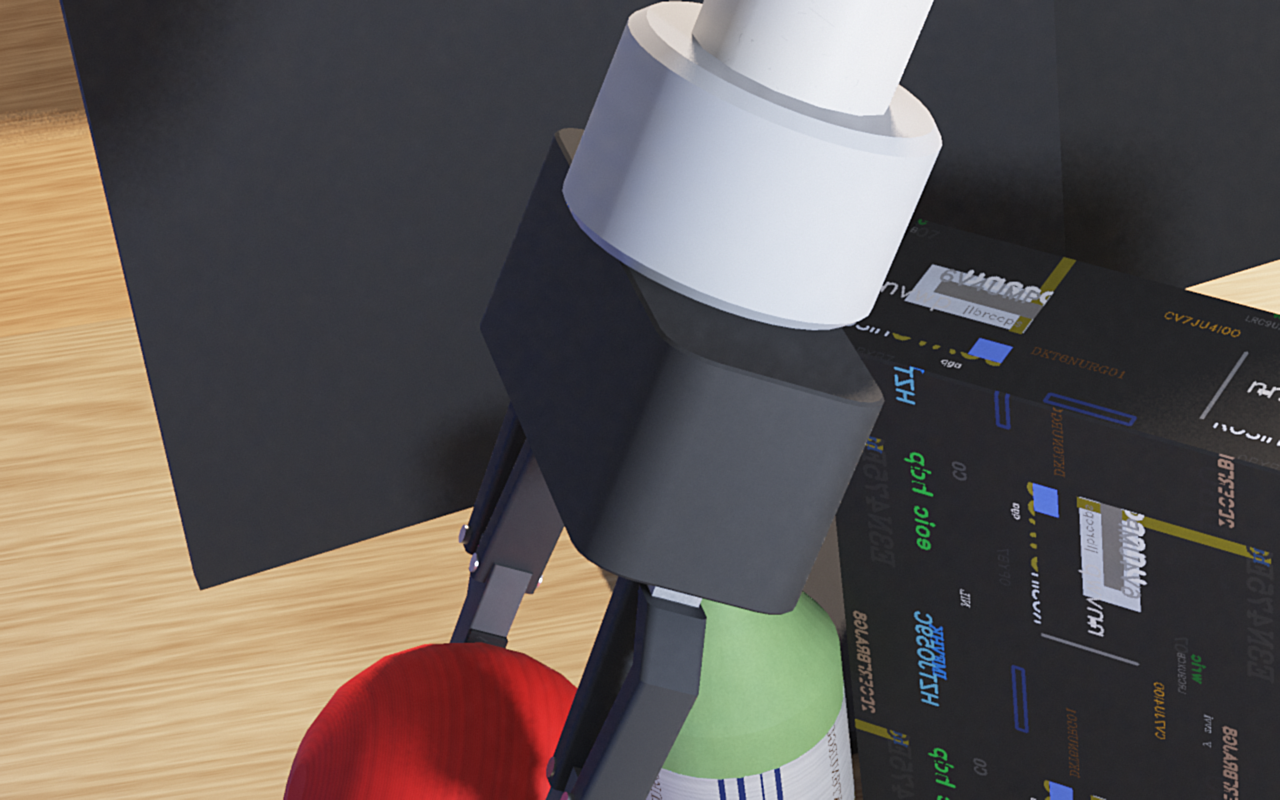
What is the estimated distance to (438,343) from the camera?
1245mm

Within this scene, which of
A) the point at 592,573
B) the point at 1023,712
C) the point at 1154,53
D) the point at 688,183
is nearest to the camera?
the point at 688,183

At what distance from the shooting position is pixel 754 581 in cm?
85.0

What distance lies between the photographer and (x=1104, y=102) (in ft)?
4.186

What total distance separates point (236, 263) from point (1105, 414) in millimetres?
275

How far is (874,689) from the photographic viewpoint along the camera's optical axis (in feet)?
3.872

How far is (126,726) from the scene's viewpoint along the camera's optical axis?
4.390ft

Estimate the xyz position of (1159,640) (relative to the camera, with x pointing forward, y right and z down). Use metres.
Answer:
(1.106, 0.138, 0.064)

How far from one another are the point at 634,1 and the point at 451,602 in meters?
0.258

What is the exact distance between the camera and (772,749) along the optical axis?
3.779 ft

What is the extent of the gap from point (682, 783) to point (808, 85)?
352 millimetres

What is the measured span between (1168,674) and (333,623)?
13.78 inches

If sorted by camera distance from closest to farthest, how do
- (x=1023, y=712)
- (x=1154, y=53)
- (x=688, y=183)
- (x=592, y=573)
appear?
(x=688, y=183) → (x=1023, y=712) → (x=1154, y=53) → (x=592, y=573)

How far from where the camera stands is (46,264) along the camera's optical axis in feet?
9.823

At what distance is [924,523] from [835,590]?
0.215 m

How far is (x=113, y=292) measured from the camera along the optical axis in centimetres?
296.1

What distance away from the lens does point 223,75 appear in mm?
1163

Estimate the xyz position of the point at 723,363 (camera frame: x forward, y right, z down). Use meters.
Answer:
(0.829, 0.017, -0.007)

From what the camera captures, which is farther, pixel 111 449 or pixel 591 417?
pixel 111 449

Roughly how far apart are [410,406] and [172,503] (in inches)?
7.47

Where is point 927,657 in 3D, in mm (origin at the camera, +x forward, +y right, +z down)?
(1160, 80, 72)

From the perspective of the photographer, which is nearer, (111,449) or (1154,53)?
(1154,53)

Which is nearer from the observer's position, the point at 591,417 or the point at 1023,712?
the point at 591,417
